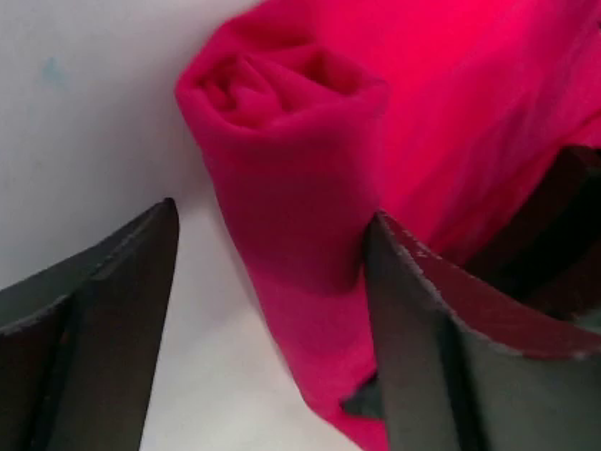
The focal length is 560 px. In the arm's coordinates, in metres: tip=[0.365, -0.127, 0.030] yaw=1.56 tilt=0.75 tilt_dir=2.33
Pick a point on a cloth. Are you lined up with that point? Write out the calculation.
Cloth: at (415, 80)
Spot straight below the gripper: (269, 219)
Offset right in the picture ≈ 0.062 m
Offset up in the picture ≈ 0.027 m
Picture right, in the arm's axes = (cos(yaw), sin(yaw)) = (cos(1.56), sin(1.56)) = (0.011, 1.000)
Picture up, in the arm's axes = (-sin(yaw), cos(yaw)) = (-1.000, 0.011)
Move = offset right * picture right + offset up * picture up = 0.062 * (0.011, 1.000) + 0.027 * (-1.000, 0.011) = (-0.026, 0.062) m
New position = tip + move = (0.365, -0.127) + (-0.026, 0.062) = (0.339, -0.065) m
Distance to move = sqrt((-0.026)^2 + 0.062^2) = 0.067 m
Lined up (within 0.02 m)? 0.067 >= 0.02, so no
